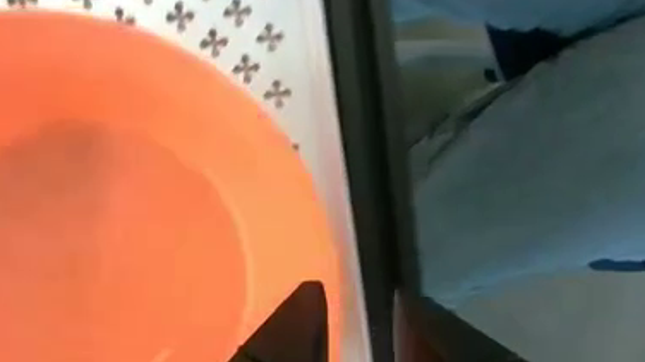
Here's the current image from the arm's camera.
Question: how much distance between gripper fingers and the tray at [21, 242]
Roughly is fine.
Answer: 4 in.

